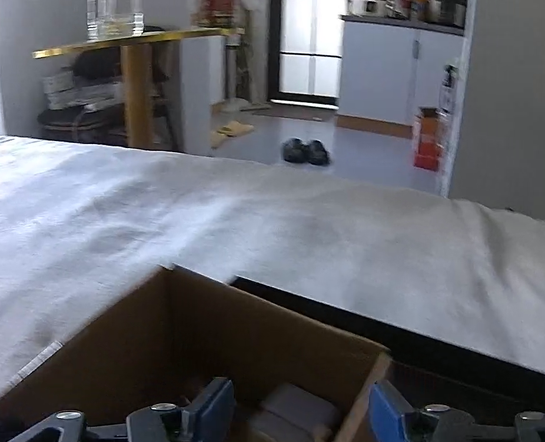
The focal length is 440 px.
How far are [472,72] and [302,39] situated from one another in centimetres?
194.6

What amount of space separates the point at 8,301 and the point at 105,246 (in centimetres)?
13.5

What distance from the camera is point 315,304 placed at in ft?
1.062

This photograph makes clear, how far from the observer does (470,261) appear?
0.456 metres

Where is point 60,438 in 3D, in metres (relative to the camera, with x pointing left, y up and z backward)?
(0.043, -0.041, -0.071)

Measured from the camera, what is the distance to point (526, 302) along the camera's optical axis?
0.385 metres

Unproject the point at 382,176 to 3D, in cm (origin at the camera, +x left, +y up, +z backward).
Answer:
(-48.9, 20.9, -192.1)

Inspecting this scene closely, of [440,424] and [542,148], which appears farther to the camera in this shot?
[542,148]

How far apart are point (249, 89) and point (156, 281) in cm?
305.3

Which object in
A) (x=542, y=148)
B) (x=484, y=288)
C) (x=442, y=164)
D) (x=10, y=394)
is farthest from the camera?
(x=442, y=164)

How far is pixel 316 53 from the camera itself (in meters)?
2.953

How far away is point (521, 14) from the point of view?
3.587 ft

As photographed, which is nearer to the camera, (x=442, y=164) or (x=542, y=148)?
(x=542, y=148)

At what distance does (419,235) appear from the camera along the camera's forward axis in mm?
511

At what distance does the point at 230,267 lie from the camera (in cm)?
44.4

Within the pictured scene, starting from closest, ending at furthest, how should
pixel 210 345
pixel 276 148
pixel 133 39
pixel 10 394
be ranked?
pixel 10 394 < pixel 210 345 < pixel 133 39 < pixel 276 148

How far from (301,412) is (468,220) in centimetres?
42.9

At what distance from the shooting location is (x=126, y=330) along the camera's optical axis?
229 millimetres

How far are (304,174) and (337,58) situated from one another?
2489mm

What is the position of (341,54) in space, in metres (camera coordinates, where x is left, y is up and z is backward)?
(-0.398, 1.010, -2.479)

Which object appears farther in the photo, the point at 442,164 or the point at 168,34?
the point at 442,164

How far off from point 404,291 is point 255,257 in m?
0.158

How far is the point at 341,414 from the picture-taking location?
21.6 cm
